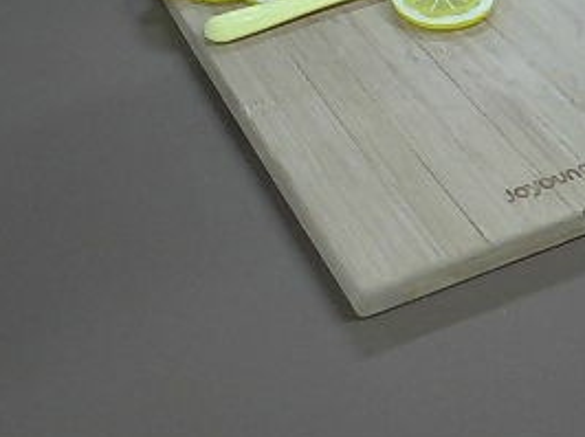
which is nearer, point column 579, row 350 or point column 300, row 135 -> point column 579, row 350
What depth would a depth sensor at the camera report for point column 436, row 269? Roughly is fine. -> 436 mm
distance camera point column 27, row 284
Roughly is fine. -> 474 mm
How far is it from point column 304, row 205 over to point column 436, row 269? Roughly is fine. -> 74 mm
